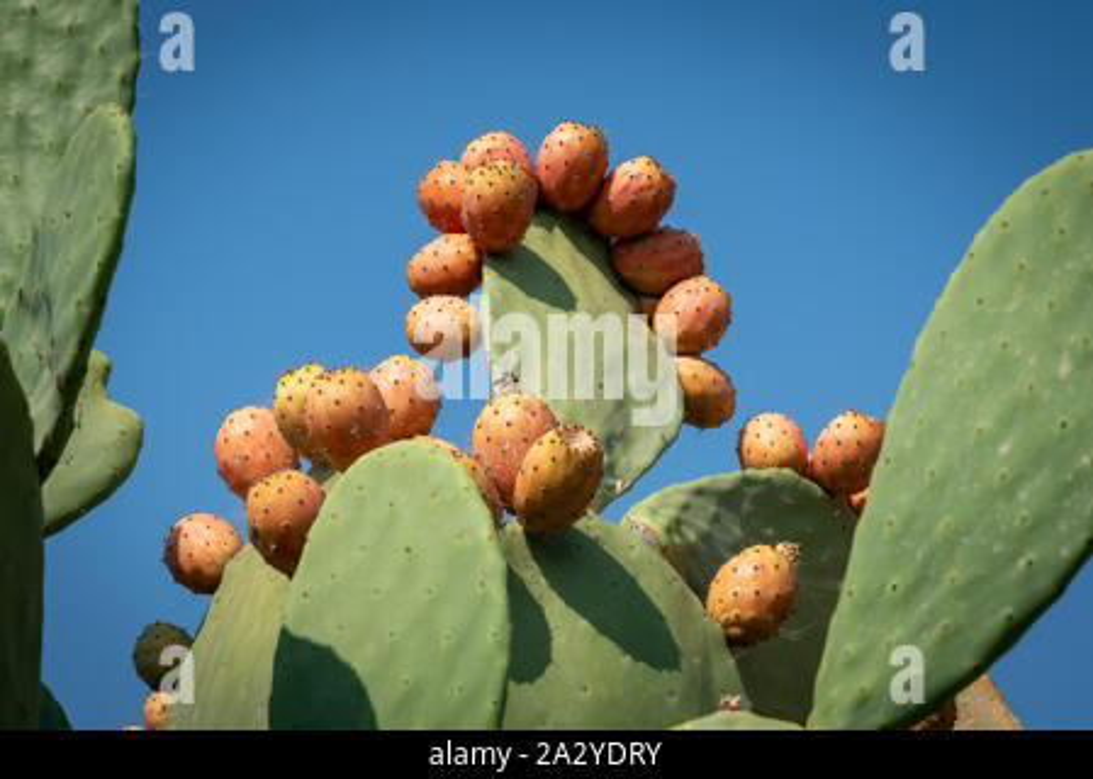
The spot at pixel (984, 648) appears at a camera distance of 1.09 m.
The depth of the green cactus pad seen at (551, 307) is 1.52 m.
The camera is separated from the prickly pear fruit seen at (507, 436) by 1.27 m.
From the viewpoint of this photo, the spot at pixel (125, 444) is 1.37 m away.
